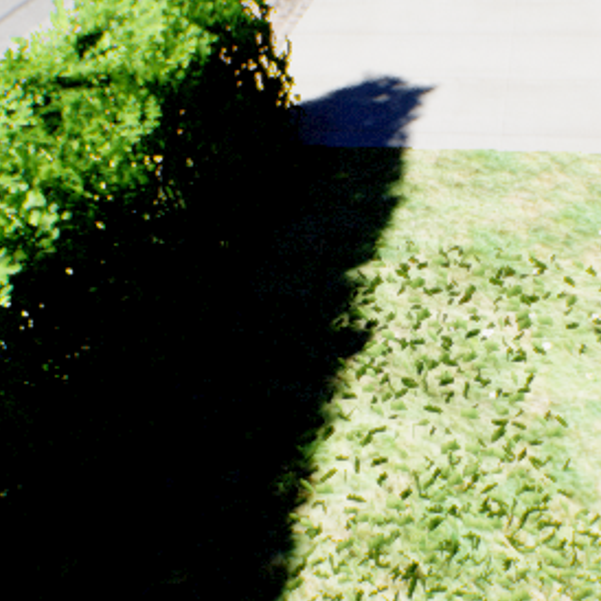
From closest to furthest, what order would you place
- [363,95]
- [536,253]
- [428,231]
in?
[536,253] → [428,231] → [363,95]

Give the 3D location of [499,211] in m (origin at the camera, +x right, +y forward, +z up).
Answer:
(1.73, 5.85, 0.75)

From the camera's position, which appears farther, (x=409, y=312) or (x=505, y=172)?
(x=505, y=172)

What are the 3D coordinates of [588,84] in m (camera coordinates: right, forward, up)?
(3.15, 7.33, 2.34)

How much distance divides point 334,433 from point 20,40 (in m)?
3.12

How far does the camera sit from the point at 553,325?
472cm

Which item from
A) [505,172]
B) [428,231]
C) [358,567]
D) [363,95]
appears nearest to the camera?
[358,567]

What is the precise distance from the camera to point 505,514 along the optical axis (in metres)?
3.68

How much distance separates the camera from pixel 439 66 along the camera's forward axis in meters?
8.12

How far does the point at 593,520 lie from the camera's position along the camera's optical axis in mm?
3524

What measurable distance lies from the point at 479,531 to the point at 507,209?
10.2 ft

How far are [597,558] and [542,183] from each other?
3.66 m

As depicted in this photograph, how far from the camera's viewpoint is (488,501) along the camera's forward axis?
3766mm

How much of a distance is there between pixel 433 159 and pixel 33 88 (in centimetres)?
339

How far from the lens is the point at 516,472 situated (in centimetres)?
383

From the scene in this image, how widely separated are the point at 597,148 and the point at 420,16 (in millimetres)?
3956

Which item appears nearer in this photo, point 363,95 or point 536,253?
point 536,253

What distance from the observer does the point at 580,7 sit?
8.96 m

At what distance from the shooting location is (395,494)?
12.5 feet

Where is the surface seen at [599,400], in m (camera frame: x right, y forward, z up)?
(1.91, 4.16, -0.63)

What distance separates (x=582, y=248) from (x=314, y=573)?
10.8ft

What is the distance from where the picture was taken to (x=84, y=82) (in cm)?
481

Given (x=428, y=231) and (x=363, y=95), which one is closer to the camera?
(x=428, y=231)
